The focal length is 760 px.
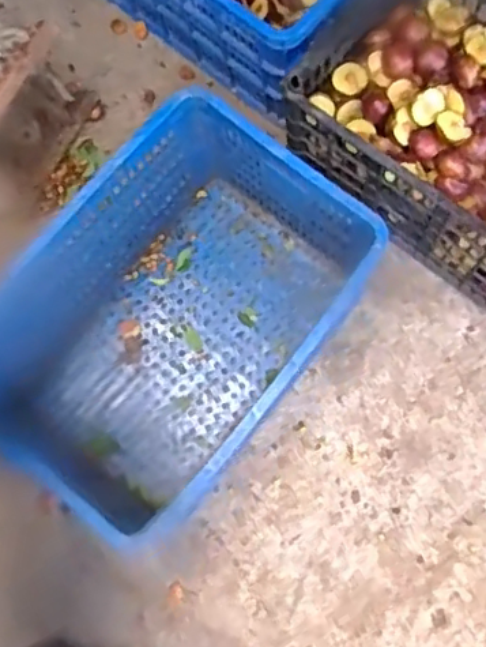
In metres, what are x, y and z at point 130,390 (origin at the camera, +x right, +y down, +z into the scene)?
(-0.186, 0.110, 1.290)

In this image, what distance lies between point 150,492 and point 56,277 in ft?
1.271

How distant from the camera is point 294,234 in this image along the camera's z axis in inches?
53.45

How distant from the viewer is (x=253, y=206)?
4.391ft

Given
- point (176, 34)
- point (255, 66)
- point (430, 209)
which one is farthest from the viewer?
point (176, 34)

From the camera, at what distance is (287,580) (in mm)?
1266

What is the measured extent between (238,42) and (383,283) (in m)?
0.485

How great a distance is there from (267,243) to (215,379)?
0.263 m

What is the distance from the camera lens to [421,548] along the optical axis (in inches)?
49.02

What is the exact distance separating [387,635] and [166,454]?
0.463 m

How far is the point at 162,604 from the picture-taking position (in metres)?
1.222

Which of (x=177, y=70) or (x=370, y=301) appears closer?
(x=370, y=301)

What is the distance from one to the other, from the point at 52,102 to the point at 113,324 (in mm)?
480

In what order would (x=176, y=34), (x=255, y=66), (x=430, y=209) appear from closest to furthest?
1. (x=430, y=209)
2. (x=255, y=66)
3. (x=176, y=34)

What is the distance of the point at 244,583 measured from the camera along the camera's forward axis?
4.182ft

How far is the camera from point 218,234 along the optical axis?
136.3 cm

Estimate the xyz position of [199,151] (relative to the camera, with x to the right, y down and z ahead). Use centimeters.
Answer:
(-7.1, -28.6, 125.5)

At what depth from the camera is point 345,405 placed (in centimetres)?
131.1

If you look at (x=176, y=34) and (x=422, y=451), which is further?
(x=176, y=34)

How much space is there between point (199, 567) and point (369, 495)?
0.304m

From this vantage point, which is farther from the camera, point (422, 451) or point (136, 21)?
point (136, 21)

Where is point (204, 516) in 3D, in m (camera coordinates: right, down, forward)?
(-0.060, 0.317, 1.276)

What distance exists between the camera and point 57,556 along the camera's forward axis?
132.1cm
